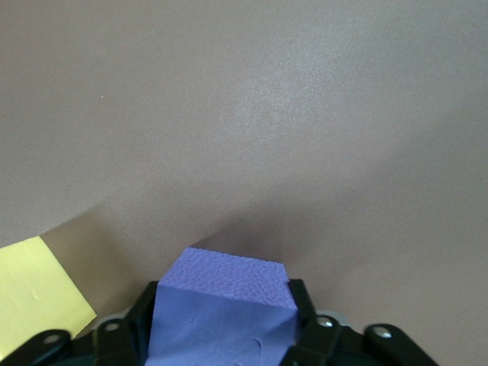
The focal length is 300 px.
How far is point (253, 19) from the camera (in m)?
0.173
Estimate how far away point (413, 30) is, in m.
0.172
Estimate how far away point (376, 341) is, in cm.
9.8
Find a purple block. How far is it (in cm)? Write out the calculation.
Location: (226, 309)
Edge pixels: (155, 306), (295, 306)
Size in pixels = 295 − 155 = 140 px
True size ≈ 6.0 cm
Depth = focal length × true size / size in pixels = 300 × 6.0 / 140 = 12.9 cm
